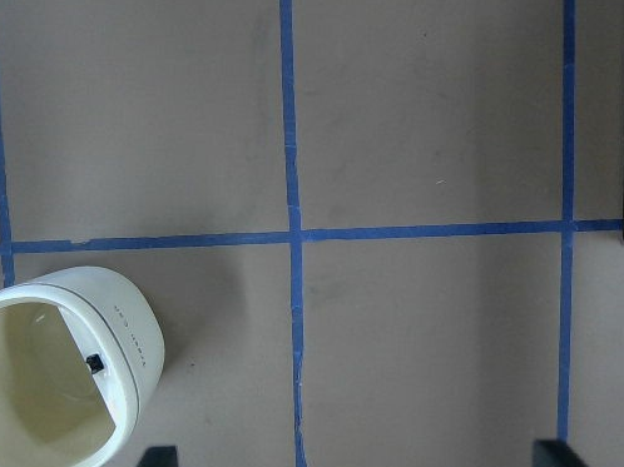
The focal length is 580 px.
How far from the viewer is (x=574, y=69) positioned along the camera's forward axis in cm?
48.9

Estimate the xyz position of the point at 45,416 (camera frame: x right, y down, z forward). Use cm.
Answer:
(-21.6, 14.9, 46.8)

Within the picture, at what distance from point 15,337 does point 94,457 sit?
0.165 m

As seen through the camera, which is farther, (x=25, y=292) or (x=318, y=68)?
(x=318, y=68)

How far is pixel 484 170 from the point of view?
1.626 feet

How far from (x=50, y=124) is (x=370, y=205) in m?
0.274

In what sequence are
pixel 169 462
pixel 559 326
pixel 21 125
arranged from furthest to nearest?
pixel 559 326
pixel 21 125
pixel 169 462

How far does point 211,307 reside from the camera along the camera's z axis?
0.500 metres

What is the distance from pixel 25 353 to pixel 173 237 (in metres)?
0.159

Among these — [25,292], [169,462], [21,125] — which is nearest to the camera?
[169,462]

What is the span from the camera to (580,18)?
0.485 meters

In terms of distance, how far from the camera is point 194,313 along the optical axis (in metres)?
0.500

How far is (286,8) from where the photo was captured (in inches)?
18.73

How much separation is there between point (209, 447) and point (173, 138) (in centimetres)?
27.2

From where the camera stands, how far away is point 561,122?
19.43 inches

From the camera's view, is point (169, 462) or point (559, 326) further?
point (559, 326)

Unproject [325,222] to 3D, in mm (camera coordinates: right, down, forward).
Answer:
(11, -10, 496)

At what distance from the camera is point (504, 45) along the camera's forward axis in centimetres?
48.5

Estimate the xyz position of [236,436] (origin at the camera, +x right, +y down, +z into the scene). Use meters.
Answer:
(-0.067, 0.180, 0.512)

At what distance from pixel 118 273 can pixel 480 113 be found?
33.6 cm

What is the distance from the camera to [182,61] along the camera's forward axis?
47.7cm

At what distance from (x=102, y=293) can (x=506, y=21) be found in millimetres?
386
